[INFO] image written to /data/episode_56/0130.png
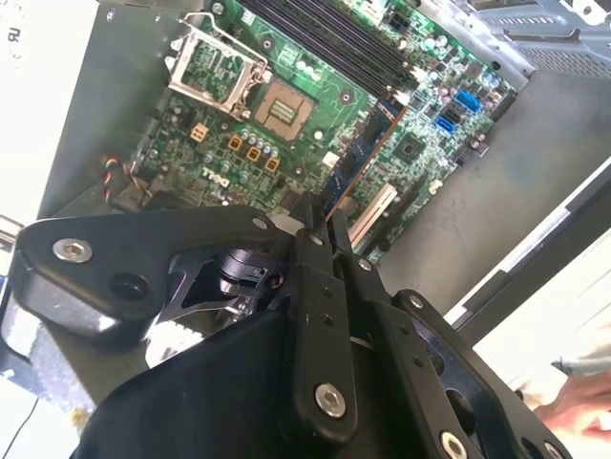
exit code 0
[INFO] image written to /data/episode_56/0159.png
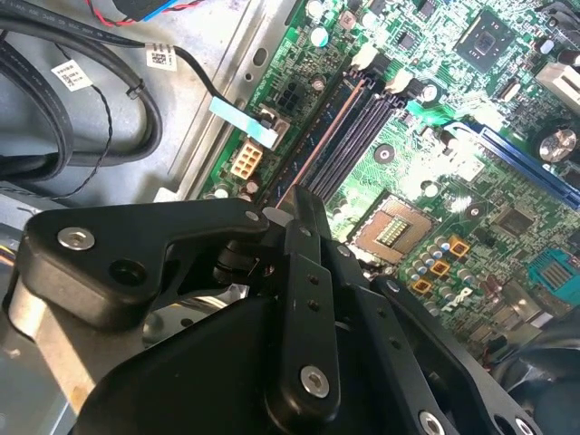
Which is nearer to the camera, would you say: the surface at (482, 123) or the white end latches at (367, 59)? white end latches at (367, 59)
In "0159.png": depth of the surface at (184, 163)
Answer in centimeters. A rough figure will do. 22
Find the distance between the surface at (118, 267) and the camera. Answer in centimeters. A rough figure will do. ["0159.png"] 7
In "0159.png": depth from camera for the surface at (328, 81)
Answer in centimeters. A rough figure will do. 18
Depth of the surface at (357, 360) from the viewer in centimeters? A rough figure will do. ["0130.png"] 8
